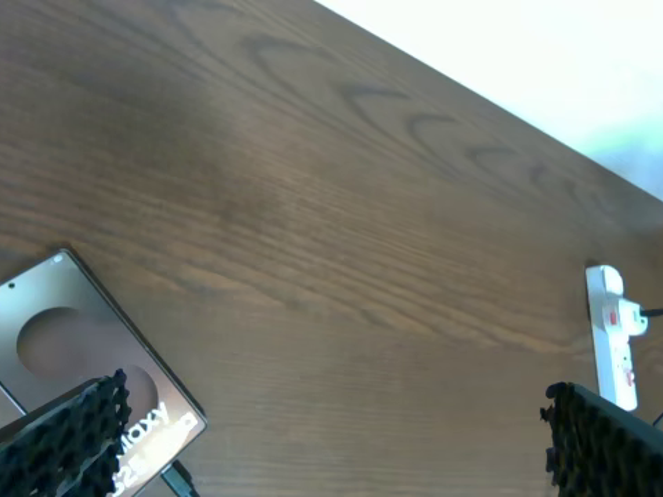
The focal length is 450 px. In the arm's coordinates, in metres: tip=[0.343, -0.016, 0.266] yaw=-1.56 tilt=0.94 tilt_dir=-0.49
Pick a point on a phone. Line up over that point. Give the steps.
Phone: at (44, 329)
Going straight down, the gripper lands at: (128, 401)
Error right in the image ~ -0.059 m
Error up in the image ~ 0.044 m
Image right, in the arm's axes = (cos(yaw), sin(yaw)) = (cos(-1.56), sin(-1.56)) = (0.011, -1.000)
Image up, in the arm's axes = (-sin(yaw), cos(yaw)) = (1.000, 0.011)
Move = error right * image right + error up * image up = -0.059 * (0.011, -1.000) + 0.044 * (1.000, 0.011) = (0.043, 0.059) m
Goal = tip + move = (0.343, -0.016) + (0.043, 0.059) = (0.386, 0.043) m
Distance to move = sqrt(0.043**2 + 0.059**2) = 0.073 m
Lined up before the move (within 0.02 m)? 0.073 >= 0.02, so no
